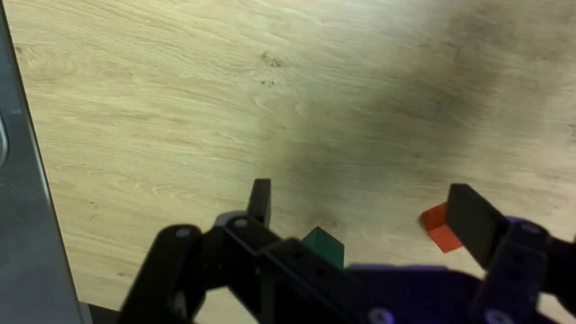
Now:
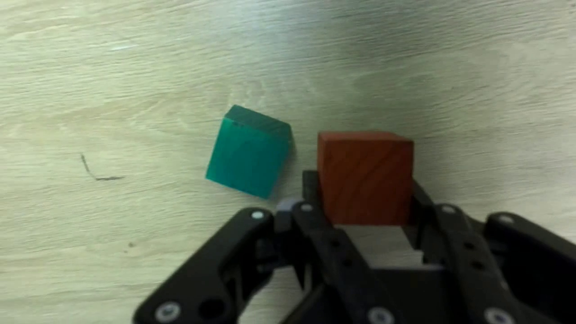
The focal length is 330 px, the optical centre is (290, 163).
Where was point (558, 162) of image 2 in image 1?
out of view
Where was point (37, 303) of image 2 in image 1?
hidden
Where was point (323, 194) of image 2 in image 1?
moved
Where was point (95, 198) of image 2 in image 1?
hidden
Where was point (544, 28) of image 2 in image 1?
hidden
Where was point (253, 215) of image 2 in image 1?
on the gripper
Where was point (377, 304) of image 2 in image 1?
on the gripper
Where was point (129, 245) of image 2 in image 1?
hidden
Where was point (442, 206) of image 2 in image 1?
on the gripper
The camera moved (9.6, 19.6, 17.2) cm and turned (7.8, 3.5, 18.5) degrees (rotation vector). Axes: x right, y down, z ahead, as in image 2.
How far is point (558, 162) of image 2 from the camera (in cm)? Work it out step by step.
Match in image 1: out of view, so can't triangulate
Estimated depth: about 28.9 cm
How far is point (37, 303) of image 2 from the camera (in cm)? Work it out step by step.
Match in image 1: hidden, so can't triangulate
Estimated depth: about 33.6 cm
